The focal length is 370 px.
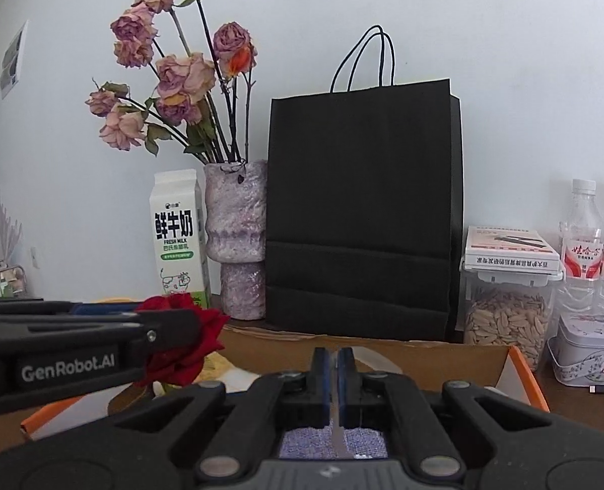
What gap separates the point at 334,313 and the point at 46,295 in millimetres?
1393

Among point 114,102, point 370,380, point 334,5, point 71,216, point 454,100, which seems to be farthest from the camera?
point 71,216

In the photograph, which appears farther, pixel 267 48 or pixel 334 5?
pixel 267 48

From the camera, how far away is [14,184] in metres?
1.39

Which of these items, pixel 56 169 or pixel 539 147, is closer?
pixel 539 147

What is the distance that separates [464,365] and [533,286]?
0.395 feet

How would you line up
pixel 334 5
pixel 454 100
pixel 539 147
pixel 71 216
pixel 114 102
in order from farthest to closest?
pixel 71 216 > pixel 114 102 > pixel 334 5 > pixel 539 147 > pixel 454 100

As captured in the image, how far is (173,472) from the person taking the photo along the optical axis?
5.0cm

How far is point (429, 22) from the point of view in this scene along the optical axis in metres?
0.45

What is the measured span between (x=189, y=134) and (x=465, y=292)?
1.499 feet

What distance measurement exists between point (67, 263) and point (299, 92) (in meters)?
1.03

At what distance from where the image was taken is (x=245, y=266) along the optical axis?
1.825 ft

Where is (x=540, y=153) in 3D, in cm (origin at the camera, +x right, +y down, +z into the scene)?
(31.0, -12.6, 41.1)

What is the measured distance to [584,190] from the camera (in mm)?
363

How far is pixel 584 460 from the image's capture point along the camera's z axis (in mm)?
42

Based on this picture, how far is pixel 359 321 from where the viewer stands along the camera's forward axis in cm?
46.1

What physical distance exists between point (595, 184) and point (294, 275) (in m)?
0.42

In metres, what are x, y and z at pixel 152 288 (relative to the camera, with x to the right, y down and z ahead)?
(-0.363, 0.100, 0.855)

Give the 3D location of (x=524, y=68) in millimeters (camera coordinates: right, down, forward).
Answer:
(293, -246, 400)

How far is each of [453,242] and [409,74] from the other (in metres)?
0.26

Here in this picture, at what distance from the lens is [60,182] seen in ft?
3.55

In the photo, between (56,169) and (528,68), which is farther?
(56,169)

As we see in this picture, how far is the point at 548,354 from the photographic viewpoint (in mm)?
372
